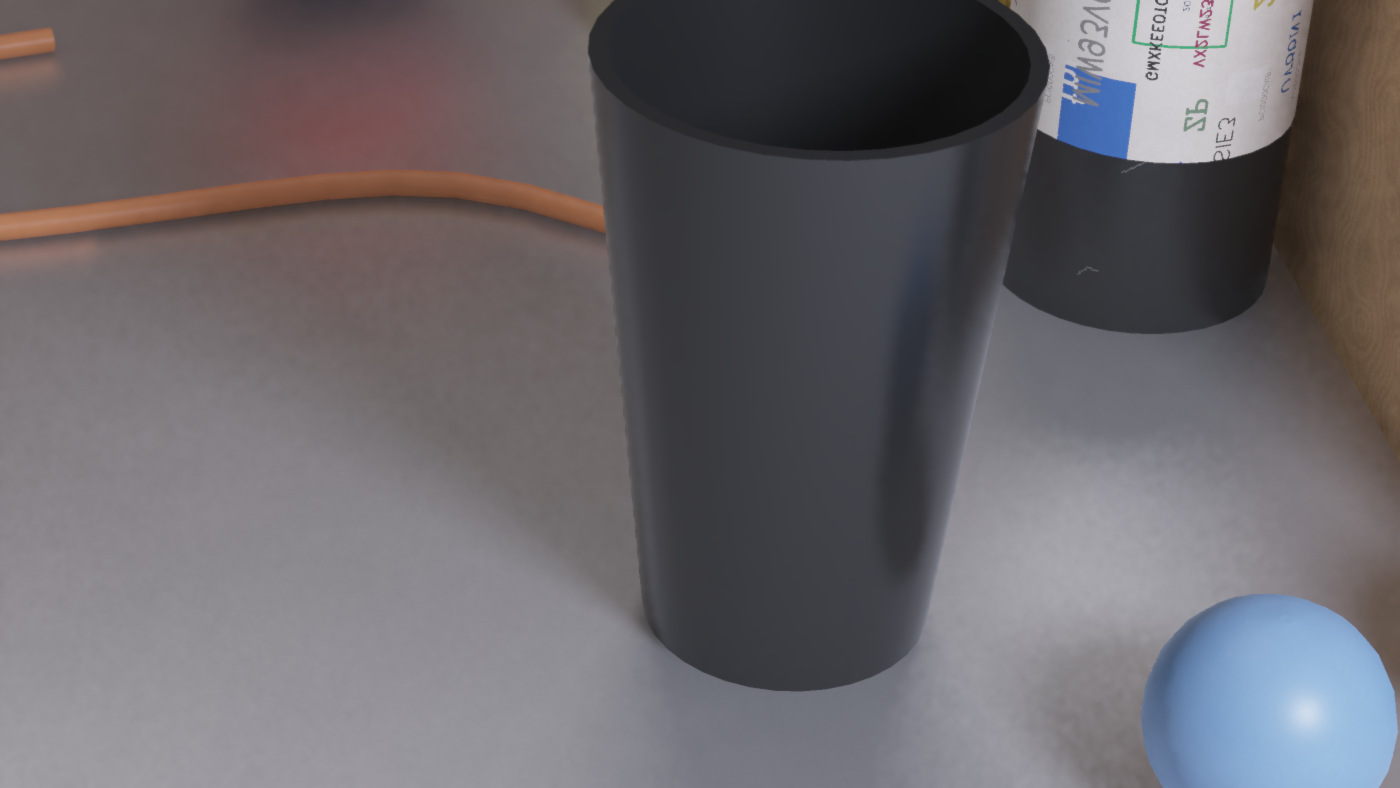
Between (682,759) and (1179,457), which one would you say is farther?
(1179,457)

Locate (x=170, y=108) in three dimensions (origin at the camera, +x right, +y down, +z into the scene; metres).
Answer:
(-0.122, -0.066, 0.656)

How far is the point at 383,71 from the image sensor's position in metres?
0.675

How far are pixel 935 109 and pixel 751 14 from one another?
35mm

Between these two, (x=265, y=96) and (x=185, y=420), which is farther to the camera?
(x=265, y=96)

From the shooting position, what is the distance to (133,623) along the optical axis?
495 millimetres

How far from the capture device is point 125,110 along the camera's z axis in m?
0.654

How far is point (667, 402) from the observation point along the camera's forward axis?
1.501 feet

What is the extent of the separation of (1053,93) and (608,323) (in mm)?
101

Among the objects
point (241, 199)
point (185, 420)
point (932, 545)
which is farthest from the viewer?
point (241, 199)

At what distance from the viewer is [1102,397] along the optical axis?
0.566 m

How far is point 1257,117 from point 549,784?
8.14 inches

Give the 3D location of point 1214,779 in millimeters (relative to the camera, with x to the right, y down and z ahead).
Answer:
(79, 59, 437)

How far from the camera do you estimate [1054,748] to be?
1.559 feet

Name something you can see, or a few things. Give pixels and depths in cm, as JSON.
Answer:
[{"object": "cup", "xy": [804, 307], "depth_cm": 43.4}]

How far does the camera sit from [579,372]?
1.862 ft

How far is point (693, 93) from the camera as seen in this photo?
47.9 centimetres

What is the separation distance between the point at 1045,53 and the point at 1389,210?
5.09 inches
